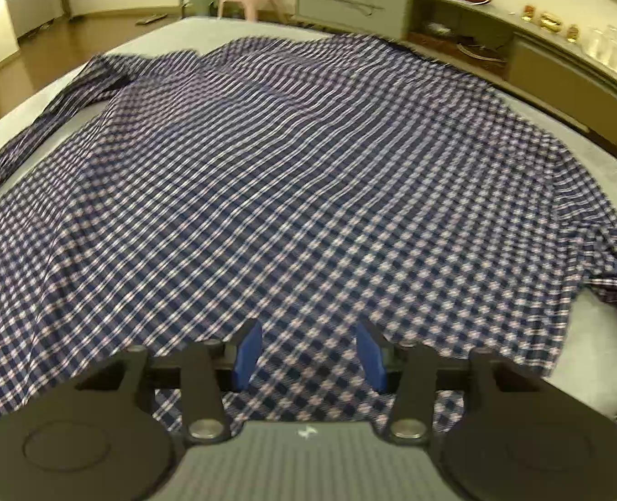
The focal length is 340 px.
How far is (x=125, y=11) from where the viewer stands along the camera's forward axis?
2693 millimetres

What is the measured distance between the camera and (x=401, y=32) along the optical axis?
4.575 feet

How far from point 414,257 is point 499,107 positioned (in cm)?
26.0

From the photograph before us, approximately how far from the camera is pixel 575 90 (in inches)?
41.14

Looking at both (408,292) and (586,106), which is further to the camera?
(586,106)

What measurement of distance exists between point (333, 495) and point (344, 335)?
167mm

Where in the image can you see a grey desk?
(616, 195)

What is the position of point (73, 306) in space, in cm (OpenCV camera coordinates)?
(-17.7, 4.1, 21.0)

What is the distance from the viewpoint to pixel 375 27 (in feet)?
4.74

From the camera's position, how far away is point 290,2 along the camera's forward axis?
1894 mm

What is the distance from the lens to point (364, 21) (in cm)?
145.2

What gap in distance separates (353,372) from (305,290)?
6.3 cm

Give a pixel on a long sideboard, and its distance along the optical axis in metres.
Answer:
(443,17), 1.362 metres

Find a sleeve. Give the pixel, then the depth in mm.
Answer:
[28,141], 356 mm

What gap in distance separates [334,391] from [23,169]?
482mm

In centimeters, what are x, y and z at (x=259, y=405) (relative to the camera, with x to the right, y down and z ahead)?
(-2.9, 9.0, 18.3)

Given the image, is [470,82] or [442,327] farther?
[470,82]

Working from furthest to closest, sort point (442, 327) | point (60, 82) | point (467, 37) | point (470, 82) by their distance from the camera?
1. point (467, 37)
2. point (60, 82)
3. point (470, 82)
4. point (442, 327)

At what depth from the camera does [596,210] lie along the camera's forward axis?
256 mm

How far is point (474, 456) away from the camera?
1.91 inches
